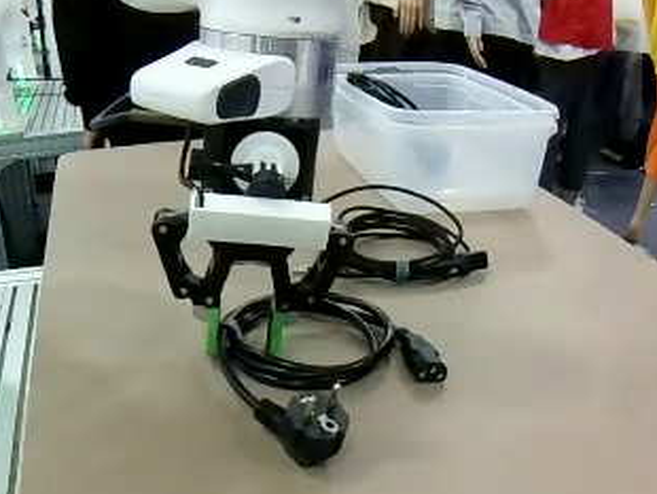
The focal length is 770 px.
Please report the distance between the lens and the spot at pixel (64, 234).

0.780 metres

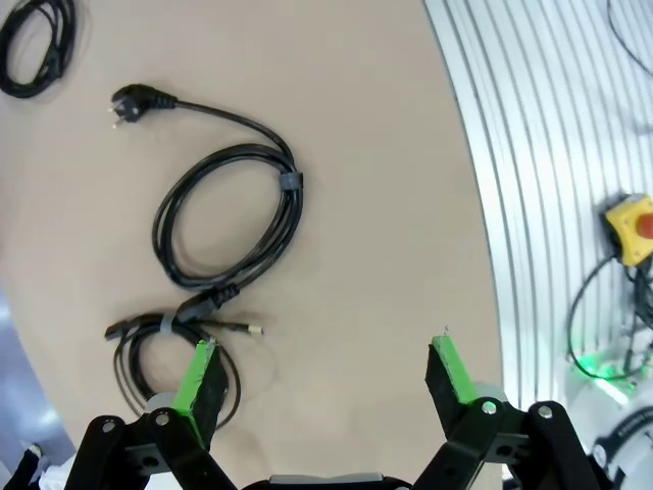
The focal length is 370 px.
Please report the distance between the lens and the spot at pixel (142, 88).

0.286 metres

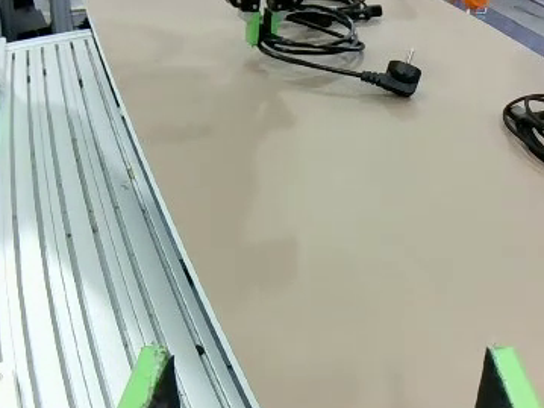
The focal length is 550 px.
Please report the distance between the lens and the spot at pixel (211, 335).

0.477 metres

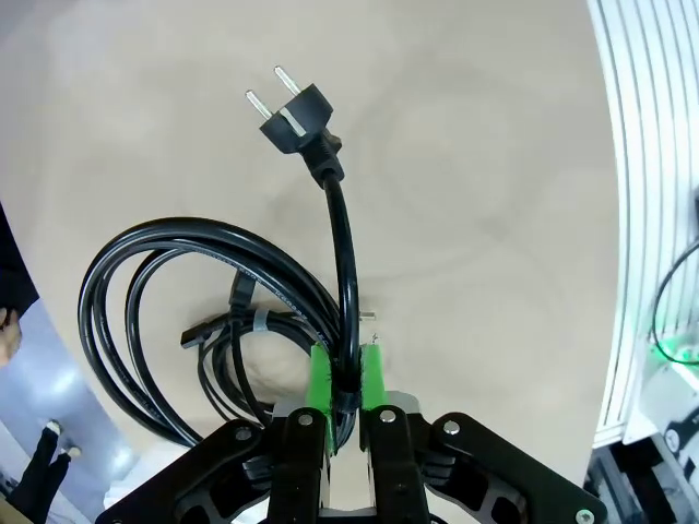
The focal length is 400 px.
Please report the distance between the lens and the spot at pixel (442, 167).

0.277 metres

